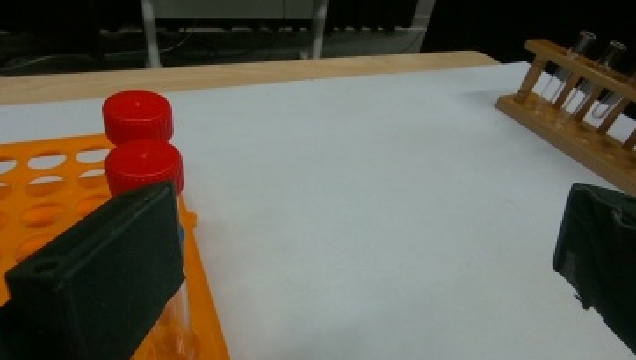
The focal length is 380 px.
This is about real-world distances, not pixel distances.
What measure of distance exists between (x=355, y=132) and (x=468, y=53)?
1.387ft

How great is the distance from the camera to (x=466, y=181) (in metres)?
0.34

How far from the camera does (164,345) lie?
143 millimetres

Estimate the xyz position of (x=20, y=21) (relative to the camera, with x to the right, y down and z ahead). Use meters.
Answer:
(-1.175, -0.625, 1.536)

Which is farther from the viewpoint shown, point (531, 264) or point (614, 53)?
point (614, 53)

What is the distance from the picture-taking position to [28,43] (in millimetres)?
1674

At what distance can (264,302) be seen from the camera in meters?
0.22

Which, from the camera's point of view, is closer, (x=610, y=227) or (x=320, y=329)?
(x=610, y=227)

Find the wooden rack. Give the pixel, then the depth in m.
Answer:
(610, 120), 0.407 m

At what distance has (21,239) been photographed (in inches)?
6.77

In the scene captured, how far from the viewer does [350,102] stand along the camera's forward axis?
420mm

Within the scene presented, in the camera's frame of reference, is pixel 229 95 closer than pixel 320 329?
No

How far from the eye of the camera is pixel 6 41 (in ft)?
5.49

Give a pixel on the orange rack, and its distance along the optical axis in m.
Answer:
(48, 199), 0.192 m

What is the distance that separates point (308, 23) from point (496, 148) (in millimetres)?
2052

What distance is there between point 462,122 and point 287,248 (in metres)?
0.28

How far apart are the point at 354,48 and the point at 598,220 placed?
2309 mm

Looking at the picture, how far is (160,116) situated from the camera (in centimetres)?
12.5

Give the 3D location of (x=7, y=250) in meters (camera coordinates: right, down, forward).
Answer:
(-0.133, 0.030, 0.167)
